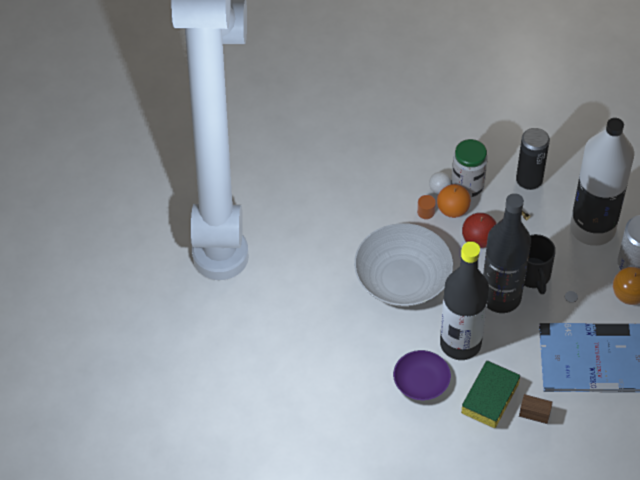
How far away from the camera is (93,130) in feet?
10.31

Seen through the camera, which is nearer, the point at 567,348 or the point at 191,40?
the point at 191,40

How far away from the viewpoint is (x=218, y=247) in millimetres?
2870

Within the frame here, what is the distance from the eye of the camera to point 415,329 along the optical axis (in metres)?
2.87

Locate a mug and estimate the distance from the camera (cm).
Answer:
(540, 263), 285.0 cm

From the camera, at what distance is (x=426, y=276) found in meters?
2.93

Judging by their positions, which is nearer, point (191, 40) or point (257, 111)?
point (191, 40)

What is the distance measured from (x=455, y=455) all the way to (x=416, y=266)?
39.4 centimetres

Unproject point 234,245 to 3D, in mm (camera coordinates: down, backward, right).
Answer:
(10, -2858, -155)

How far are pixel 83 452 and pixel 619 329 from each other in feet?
3.22

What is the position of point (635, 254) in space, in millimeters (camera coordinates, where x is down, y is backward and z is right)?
(26, -2857, 573)

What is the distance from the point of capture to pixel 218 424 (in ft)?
9.07

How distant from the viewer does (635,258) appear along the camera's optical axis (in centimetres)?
286.6

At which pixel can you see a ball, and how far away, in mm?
(439, 181), 3006 mm

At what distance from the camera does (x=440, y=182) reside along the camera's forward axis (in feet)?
9.86

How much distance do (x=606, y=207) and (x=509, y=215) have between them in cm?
27.7

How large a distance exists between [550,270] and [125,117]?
2.987ft

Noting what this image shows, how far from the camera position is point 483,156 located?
2949 mm

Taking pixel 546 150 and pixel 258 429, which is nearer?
pixel 258 429
